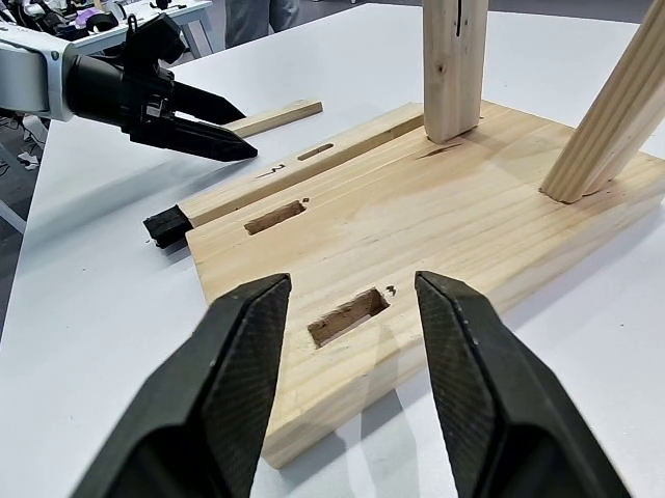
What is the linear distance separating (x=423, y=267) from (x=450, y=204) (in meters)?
0.047

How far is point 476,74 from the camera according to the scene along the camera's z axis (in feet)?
0.646

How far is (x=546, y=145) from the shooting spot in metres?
0.190

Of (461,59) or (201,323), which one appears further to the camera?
(461,59)

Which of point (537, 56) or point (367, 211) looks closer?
point (367, 211)

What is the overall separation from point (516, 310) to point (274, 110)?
32.5 centimetres

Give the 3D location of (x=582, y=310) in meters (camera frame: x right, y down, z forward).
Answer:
(0.109, 0.021, 0.144)

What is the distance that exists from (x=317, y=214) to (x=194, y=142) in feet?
0.519

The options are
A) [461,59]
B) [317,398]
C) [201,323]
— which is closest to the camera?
[201,323]

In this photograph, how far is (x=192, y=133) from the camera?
266mm

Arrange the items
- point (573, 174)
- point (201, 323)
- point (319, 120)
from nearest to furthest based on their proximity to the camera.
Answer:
1. point (201, 323)
2. point (573, 174)
3. point (319, 120)

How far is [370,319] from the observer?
14.3cm

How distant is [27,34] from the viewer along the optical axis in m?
0.219

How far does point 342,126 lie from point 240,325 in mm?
301

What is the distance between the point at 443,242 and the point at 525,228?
0.038m

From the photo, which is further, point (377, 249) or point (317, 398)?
point (377, 249)

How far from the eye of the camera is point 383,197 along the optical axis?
0.605 ft

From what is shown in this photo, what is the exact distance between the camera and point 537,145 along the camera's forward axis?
0.629ft

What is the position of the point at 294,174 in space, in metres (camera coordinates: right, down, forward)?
(-0.035, -0.065, 0.227)

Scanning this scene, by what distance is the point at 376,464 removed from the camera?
118mm

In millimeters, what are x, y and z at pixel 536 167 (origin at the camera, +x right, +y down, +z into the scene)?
(108, -55, 178)

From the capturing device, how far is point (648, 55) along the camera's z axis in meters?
0.103

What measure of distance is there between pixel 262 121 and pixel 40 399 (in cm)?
29.7
